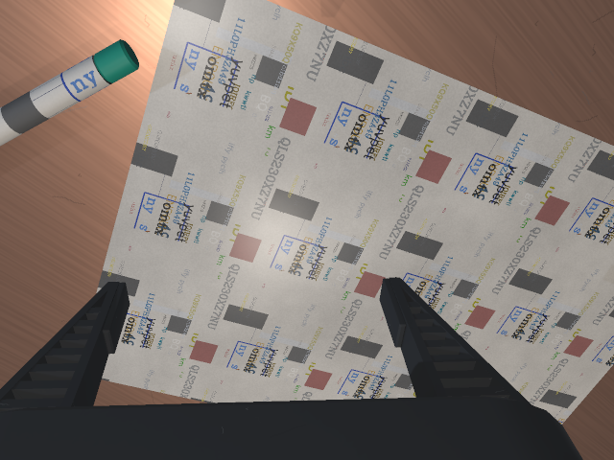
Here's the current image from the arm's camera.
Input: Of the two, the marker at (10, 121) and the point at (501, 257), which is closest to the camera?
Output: the marker at (10, 121)
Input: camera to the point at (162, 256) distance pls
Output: about 23.5 centimetres
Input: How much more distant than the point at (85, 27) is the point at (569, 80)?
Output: about 3.6 centimetres
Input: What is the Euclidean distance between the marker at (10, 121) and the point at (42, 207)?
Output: about 4.4 centimetres
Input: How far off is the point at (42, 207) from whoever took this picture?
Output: about 21.6 centimetres
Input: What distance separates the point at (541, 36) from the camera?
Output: about 21.2 centimetres
